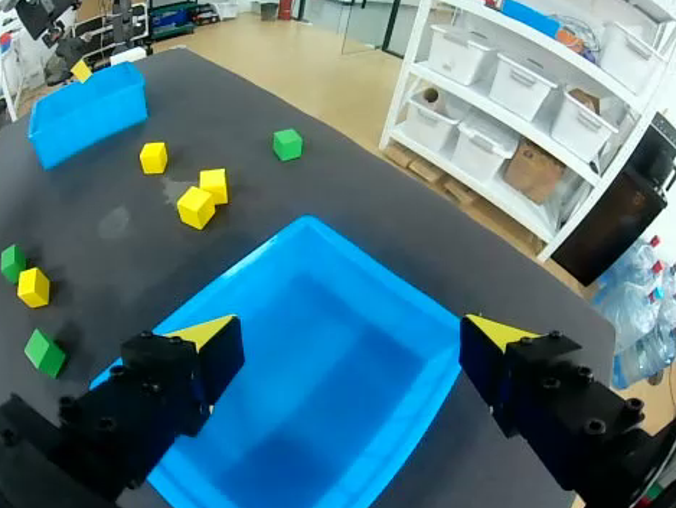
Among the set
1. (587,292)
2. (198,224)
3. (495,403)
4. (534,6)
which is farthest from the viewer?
(587,292)

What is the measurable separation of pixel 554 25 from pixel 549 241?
101.0cm

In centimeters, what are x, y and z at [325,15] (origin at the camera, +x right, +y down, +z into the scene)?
(-22.4, -280.1, 280.9)

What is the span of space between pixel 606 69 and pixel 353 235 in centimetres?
125.9

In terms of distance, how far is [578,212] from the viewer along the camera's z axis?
1049mm

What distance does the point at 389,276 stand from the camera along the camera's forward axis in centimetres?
23.3

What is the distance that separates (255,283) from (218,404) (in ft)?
0.361

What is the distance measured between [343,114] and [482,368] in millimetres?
1982

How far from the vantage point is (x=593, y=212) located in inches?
42.64

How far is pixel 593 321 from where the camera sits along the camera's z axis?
308mm

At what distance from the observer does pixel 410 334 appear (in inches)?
9.99

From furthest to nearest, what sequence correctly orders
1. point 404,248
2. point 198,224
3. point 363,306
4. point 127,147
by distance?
point 127,147 > point 404,248 > point 198,224 > point 363,306

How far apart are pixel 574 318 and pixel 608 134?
1.069 meters

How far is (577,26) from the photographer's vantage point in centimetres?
67.8

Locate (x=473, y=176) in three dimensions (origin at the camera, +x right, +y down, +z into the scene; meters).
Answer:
(0.696, -0.387, 1.425)

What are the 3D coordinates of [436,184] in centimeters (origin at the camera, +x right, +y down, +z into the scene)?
(52.5, -37.1, 154.9)

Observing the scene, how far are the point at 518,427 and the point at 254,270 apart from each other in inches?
7.92

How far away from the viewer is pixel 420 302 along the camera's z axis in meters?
0.224

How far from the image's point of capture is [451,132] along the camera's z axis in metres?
1.387

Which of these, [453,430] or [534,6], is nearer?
[453,430]

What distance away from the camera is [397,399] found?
0.794 ft

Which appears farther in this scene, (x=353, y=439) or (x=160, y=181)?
(x=160, y=181)

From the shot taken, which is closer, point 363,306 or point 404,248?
point 363,306
